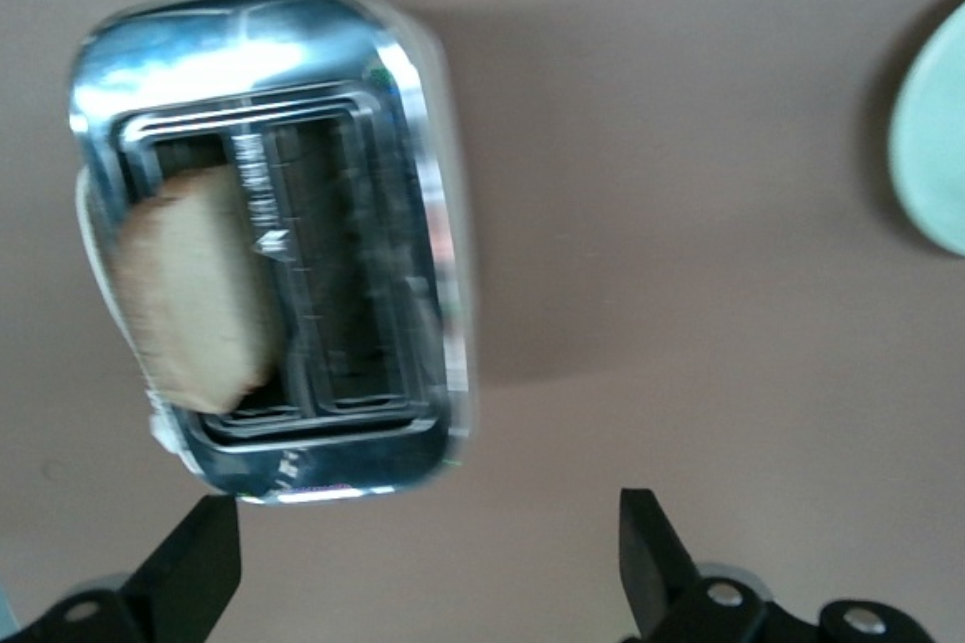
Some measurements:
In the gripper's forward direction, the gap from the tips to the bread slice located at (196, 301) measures 0.119 m.
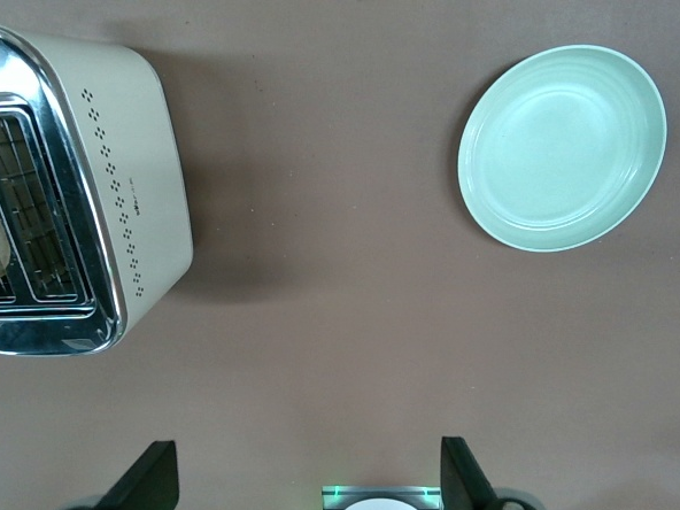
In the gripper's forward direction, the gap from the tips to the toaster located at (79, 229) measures 0.174 m.
